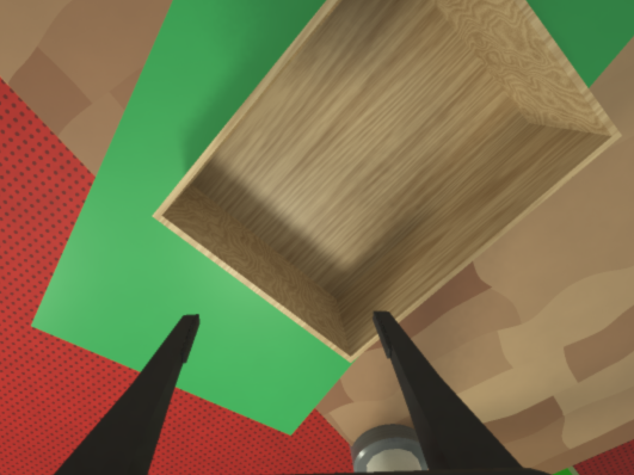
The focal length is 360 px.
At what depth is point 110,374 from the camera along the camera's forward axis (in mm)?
1214

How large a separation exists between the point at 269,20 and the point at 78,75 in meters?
0.150

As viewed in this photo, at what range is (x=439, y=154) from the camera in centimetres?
30.9

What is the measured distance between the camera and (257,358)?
1.246 ft

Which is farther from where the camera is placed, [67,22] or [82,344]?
[82,344]

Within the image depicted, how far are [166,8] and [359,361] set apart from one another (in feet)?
1.185

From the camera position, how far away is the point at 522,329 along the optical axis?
0.394 meters

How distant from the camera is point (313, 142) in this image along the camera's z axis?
0.295 meters

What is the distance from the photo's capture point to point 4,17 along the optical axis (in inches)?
9.62

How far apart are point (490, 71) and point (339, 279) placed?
209 mm

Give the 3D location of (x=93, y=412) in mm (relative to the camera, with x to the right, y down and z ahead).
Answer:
(-809, 635, 1274)

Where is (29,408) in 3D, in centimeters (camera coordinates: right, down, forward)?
(-103.0, 61.5, 124.5)

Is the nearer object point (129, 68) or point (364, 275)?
point (129, 68)

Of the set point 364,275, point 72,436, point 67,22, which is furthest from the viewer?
point 72,436

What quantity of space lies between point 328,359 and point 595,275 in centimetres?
27.6

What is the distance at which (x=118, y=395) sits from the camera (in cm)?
125.4

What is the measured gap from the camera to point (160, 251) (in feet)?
1.061
